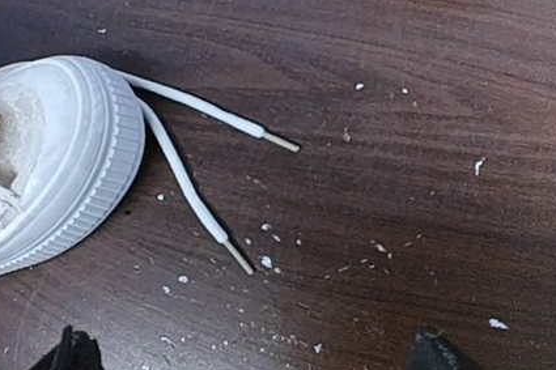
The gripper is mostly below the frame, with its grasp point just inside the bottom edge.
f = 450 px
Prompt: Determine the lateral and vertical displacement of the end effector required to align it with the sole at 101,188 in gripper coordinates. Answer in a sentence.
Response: In the end effector's frame, pointing the fingers straight at the sole at 101,188 calls for a shift of 6.8 cm left and 2.0 cm down.

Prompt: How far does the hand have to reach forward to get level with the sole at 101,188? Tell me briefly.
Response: Estimated 10.4 cm.

